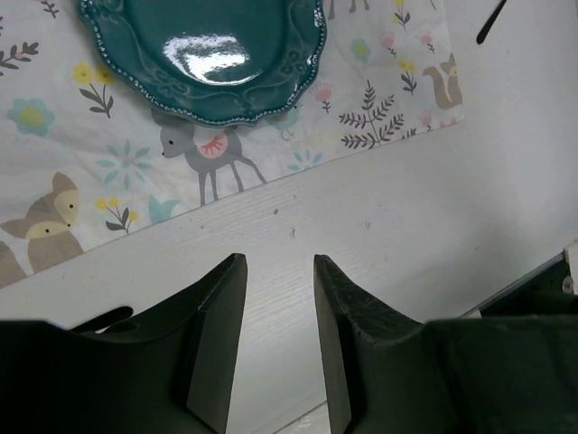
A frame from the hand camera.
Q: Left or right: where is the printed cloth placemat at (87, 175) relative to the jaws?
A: Left.
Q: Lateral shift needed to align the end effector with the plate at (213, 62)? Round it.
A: 2 in to the left.
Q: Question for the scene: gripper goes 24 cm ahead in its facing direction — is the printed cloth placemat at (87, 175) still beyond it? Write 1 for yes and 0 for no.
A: 0
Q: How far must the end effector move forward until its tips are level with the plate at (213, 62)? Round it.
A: Around 8 in.
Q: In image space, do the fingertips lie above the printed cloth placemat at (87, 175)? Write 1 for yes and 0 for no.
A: 0.
